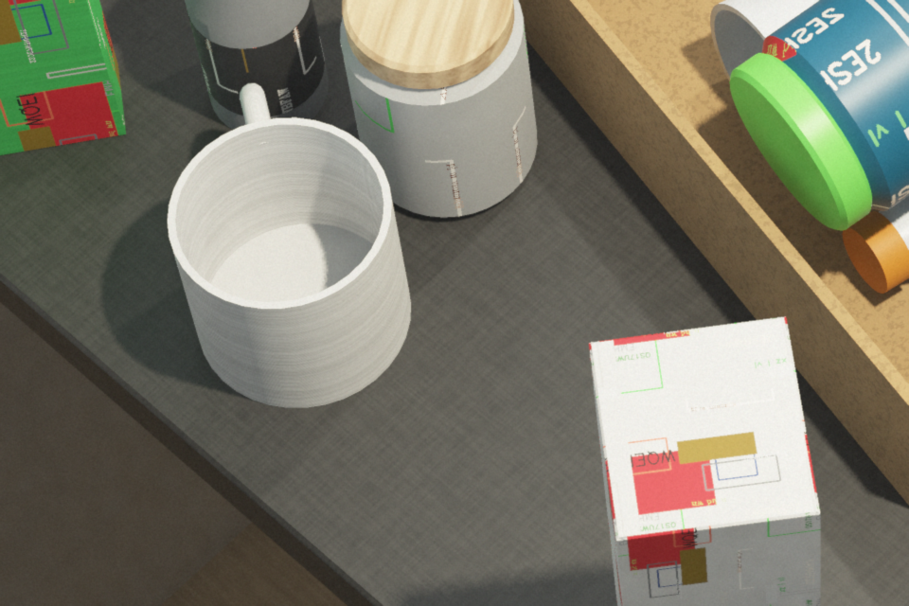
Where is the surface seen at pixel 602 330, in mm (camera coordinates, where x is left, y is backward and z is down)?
(-59, -1451, 11)

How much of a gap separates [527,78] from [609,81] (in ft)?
0.110

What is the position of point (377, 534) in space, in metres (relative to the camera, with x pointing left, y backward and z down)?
(0.030, -1.412, 0.090)

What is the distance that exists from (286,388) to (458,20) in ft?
0.528

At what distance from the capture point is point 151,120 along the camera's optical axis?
152.2 centimetres

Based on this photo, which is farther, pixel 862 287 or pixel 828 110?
pixel 862 287

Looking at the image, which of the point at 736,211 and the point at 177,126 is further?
the point at 177,126

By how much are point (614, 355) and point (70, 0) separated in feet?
1.122

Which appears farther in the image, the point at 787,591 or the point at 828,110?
the point at 828,110

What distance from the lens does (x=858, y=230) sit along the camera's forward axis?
142.0cm

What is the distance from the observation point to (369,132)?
1448mm

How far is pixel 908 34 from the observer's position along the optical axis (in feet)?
4.441

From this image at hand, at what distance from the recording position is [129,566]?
2167 mm

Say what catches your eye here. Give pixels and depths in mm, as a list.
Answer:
- mug [286, 245]: 1480 mm

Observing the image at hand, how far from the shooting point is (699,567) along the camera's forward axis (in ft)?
3.890

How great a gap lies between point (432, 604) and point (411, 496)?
48mm

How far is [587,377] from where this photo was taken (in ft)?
4.725

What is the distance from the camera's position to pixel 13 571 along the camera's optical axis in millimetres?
2064
